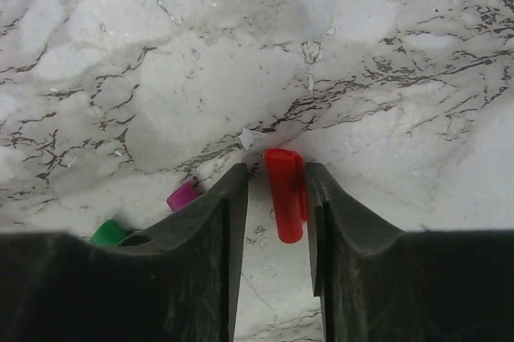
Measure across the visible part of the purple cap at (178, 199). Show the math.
Real size ≈ 1.4 cm
Opposite edges: (169, 207), (195, 186)
Size in the image = √((195 − 169)² + (207 − 186)²) = 33 px
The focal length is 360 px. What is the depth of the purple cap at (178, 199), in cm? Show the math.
Depth = focal length × real size ÷ size in the image = 360 × 1.4 ÷ 33 = 15.3 cm
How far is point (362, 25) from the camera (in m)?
0.133
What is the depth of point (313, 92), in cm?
14.1
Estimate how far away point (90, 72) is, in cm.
14.0
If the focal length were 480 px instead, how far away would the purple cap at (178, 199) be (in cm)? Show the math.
Depth = focal length × real size ÷ size in the image = 480 × 1.4 ÷ 33 = 20.4 cm
